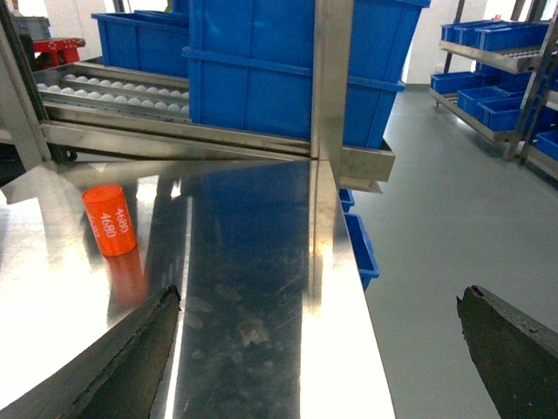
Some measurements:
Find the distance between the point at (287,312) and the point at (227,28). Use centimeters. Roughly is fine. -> Looks like 61 centimeters.
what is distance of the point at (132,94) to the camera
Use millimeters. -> 1035 millimeters.
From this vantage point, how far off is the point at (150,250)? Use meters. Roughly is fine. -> Around 0.47 meters.
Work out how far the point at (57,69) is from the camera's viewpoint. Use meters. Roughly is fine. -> About 1.05 meters from the camera.
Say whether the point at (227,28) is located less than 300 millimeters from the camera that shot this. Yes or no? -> no
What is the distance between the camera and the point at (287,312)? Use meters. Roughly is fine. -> 0.37 meters, roughly.
